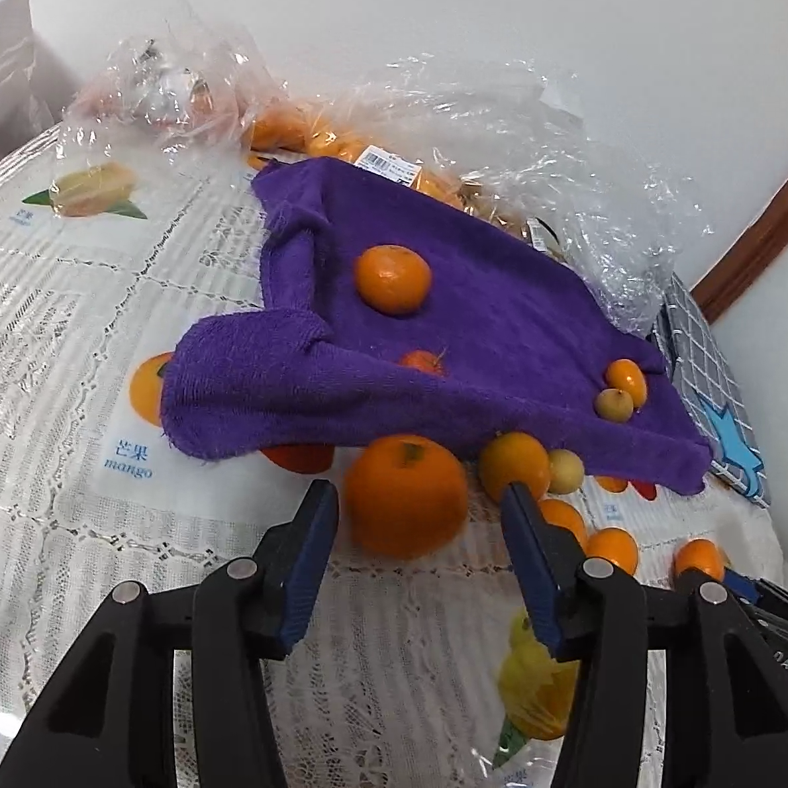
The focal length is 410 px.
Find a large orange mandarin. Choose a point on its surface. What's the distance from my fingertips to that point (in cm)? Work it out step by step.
Where the fingertips would meet: pixel (419, 492), depth ≈ 13.1 cm
Large orange mandarin: pixel (405, 496), depth ≈ 11.9 cm
Ahead = object depth - fingertip depth = 11.9 - 13.1 = -1.2 cm
Right of the fingertips ≈ -0.4 cm
Down from the fingertips ≈ -0.2 cm
Straight-line distance = sqrt(ahead^2 + right^2 + down^2) = sqrt((-1.2)^2 + (-0.4)^2 + (-0.2)^2) = 1.3 cm
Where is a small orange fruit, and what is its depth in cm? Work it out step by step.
Pixel: (512, 457)
Opposite edges: (478, 469), (550, 464)
Size in pixels = sqrt((550 - 478)^2 + (469 - 464)^2) = 72 px
Physical size ≈ 3.1 cm
Depth = focal length * physical size / size in pixels = 410 * 3.1 / 72 = 17.7 cm
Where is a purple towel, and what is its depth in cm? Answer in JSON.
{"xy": [306, 367], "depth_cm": 12.5}
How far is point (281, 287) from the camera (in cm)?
15.3
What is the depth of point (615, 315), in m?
0.371
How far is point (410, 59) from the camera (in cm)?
33.0
